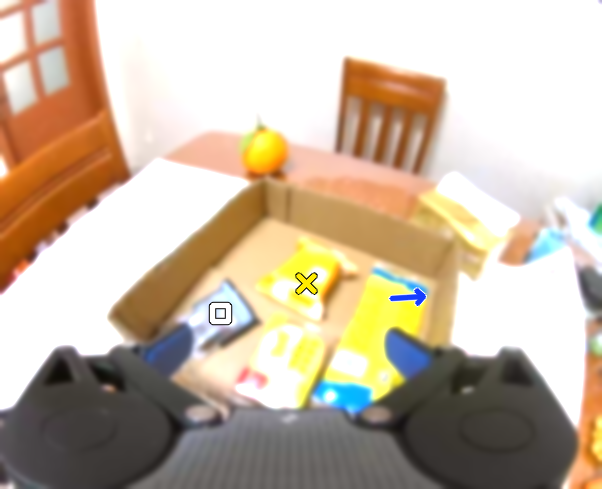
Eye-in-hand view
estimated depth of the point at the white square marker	0.261 m
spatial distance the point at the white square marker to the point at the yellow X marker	0.086 m
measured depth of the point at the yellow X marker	0.284 m
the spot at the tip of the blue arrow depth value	0.301 m
